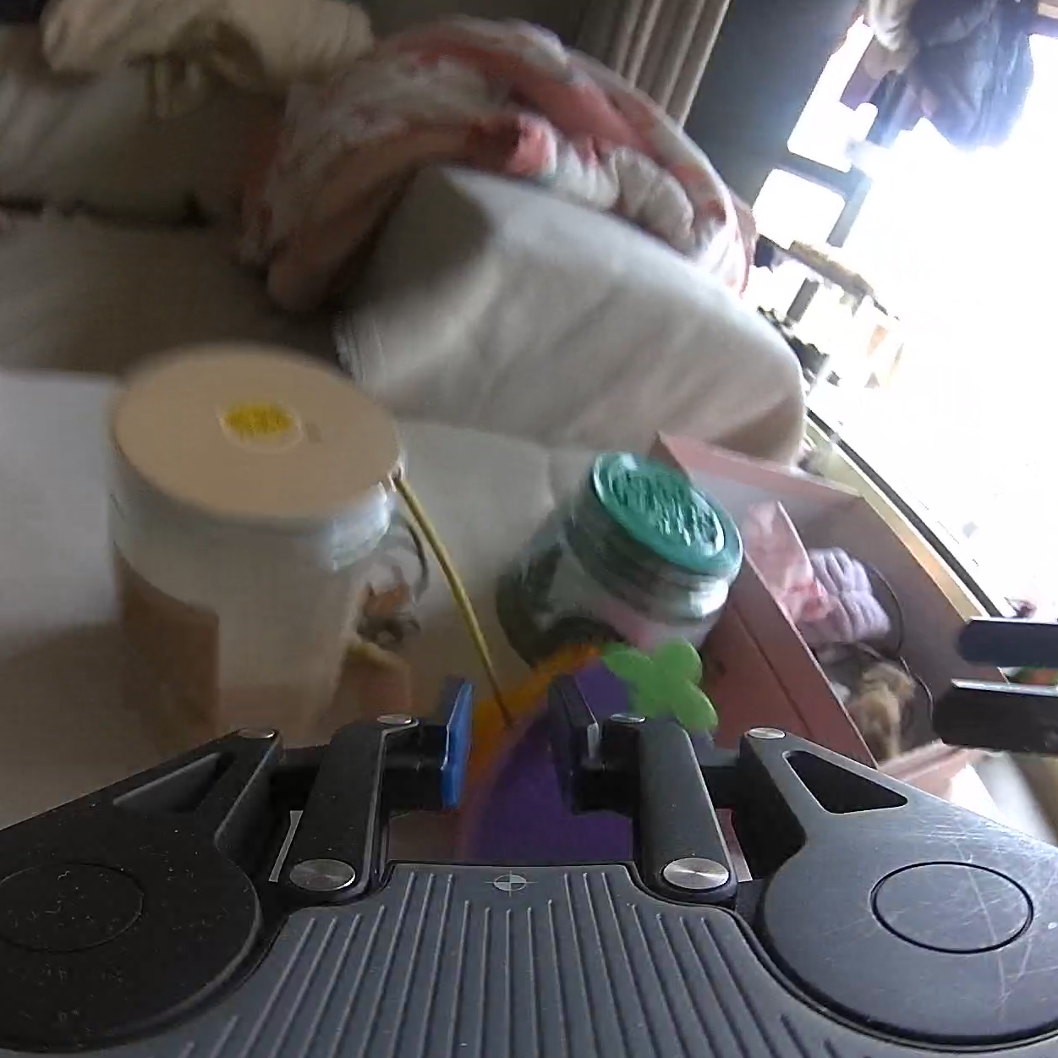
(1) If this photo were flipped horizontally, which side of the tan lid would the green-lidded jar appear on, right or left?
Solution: Left
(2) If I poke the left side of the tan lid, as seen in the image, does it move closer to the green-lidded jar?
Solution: Yes
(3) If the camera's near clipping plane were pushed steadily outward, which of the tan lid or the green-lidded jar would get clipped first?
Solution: The tan lid
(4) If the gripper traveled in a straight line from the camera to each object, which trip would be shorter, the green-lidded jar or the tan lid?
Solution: The tan lid
